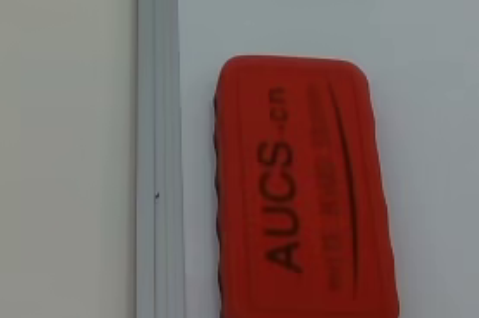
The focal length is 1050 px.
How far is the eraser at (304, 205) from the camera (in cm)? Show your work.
Real size: about 5.9 cm
Opposite edges: (219, 210), (385, 201)
Size in the image = sqrt((385 - 219)^2 + (210 - 201)^2) = 166 px
Depth = focal length * real size / size in the image = 1050 * 5.9 / 166 = 37.3 cm
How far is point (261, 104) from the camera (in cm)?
39.6
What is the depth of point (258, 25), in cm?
44.5
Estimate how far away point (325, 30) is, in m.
0.445
